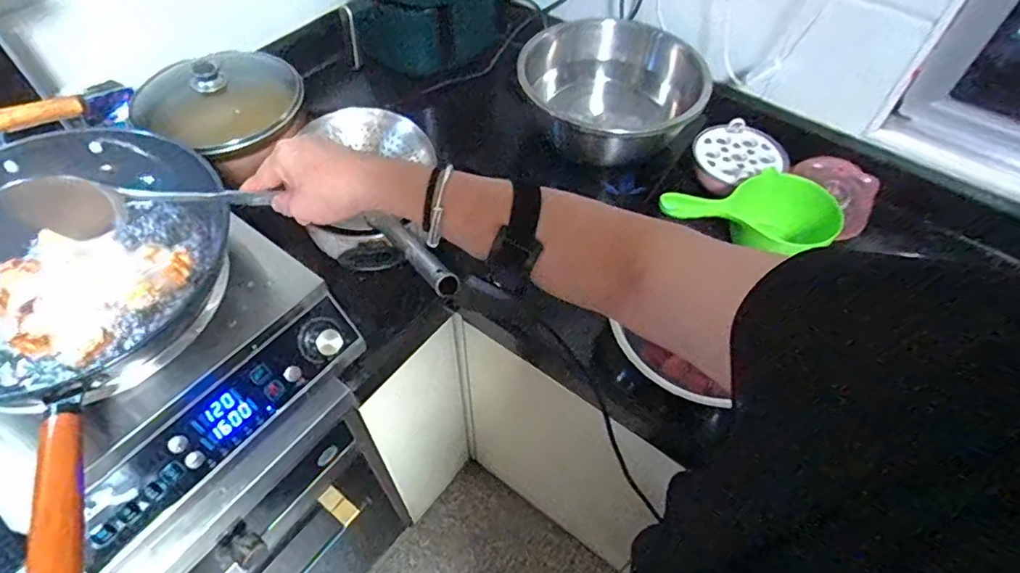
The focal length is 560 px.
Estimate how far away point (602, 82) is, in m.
0.829
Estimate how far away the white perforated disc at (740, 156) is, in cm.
90.5
